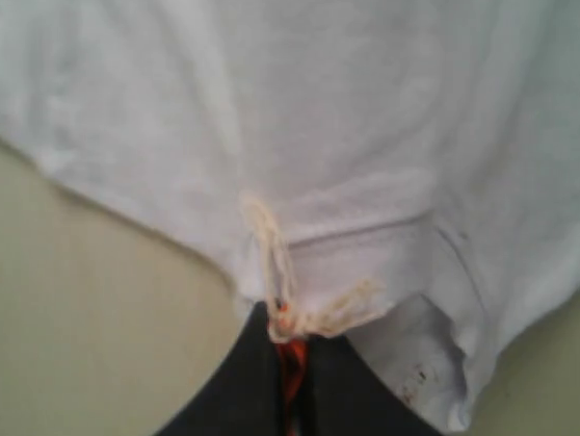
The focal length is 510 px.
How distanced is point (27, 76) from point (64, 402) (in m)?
0.200

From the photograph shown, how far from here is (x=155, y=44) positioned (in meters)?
0.219

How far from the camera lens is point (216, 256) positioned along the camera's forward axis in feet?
0.808

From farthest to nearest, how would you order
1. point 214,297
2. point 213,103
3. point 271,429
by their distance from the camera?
point 214,297 > point 213,103 > point 271,429

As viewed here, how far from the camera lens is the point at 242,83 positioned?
209 mm

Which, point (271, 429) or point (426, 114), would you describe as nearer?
point (271, 429)

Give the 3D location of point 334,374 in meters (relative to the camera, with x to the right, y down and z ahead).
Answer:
(0.007, 0.026, 0.085)

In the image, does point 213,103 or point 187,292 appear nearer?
point 213,103

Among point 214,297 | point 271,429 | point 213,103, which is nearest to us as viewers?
point 271,429

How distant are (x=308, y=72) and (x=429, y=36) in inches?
1.83

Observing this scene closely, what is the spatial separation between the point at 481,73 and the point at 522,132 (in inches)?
1.07

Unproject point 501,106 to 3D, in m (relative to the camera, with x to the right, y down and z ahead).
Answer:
(0.076, -0.040, 0.186)

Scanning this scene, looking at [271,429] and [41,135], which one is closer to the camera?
[271,429]

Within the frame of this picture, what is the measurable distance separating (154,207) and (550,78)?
177 millimetres

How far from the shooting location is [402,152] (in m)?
0.197

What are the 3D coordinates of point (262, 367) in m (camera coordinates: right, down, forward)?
(-0.005, 0.025, 0.087)

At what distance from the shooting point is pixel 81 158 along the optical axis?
0.250 meters

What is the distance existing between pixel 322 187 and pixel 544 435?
0.154 meters

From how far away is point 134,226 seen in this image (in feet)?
0.848

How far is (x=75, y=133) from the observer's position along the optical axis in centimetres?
24.6

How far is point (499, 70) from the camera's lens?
0.182 meters

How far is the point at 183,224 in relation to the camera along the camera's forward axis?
0.808ft

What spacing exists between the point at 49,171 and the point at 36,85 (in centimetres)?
4.2
